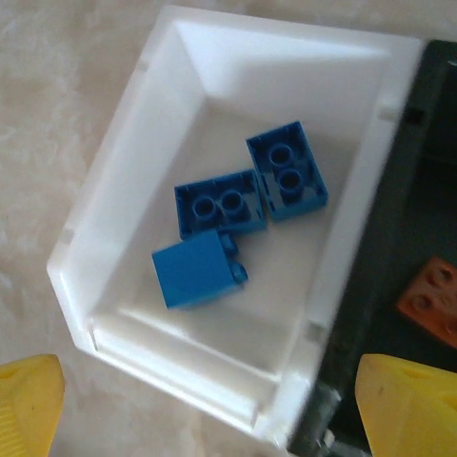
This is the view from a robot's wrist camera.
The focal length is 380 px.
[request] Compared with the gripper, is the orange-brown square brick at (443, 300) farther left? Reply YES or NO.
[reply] NO
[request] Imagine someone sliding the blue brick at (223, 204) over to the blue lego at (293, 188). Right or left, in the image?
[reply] Right
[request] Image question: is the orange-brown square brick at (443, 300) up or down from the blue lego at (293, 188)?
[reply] Down
